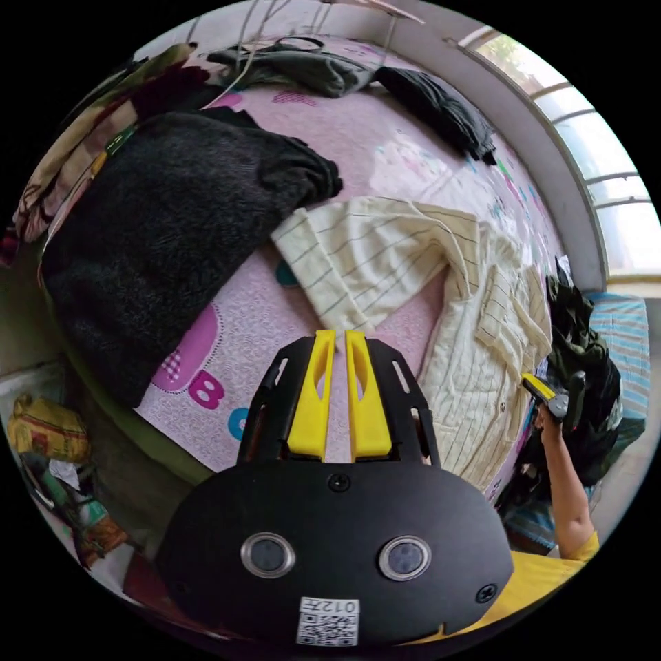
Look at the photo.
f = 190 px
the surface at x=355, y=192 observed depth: 32.9 cm.
